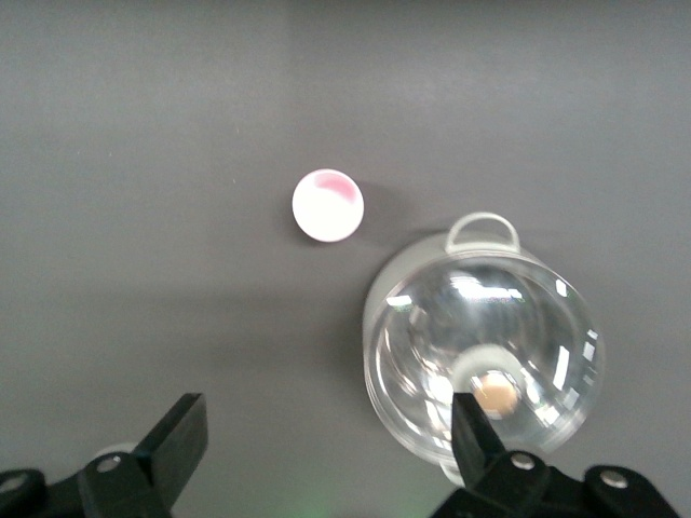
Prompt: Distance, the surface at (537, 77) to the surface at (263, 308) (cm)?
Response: Approximately 45 cm

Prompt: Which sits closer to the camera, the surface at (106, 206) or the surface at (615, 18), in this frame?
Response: The surface at (615, 18)

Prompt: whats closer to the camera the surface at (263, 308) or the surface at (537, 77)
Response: The surface at (537, 77)

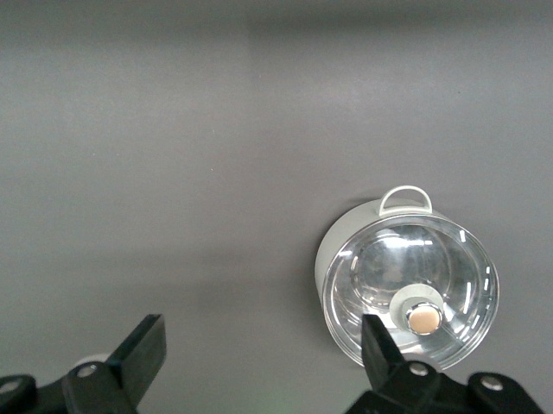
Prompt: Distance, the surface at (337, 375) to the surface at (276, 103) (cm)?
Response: Approximately 51 cm

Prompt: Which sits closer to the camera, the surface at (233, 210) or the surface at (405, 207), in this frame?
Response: The surface at (405, 207)

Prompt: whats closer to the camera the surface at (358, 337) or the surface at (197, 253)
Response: The surface at (358, 337)

